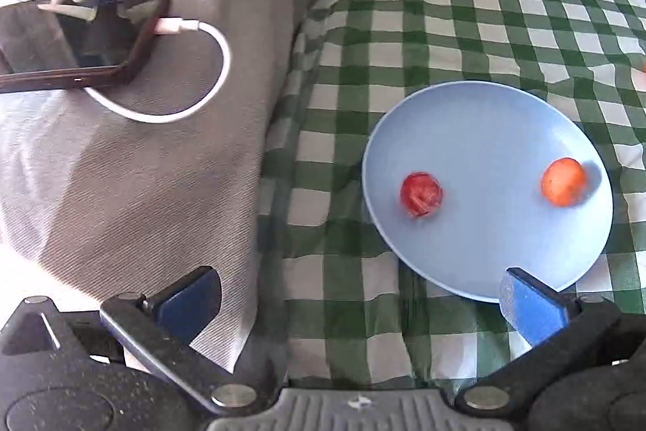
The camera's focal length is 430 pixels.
<question>closest to cam between the red fruit located at (421, 192) and the phone? Use a full sentence.</question>
<answer>Looking at the red fruit located at (421, 192) and the phone, the camera sits closer to the phone.</answer>
<question>Does a 4cm opening suffice to grasp the red fruit located at (421, 192) across its width? Return a boolean.</question>
<answer>true</answer>
<question>Tell me how far into the scene the blue plate sits, measured from the camera. Use cm. Use a full sentence.</question>
<answer>The range from the camera to the blue plate is 35.2cm.</answer>
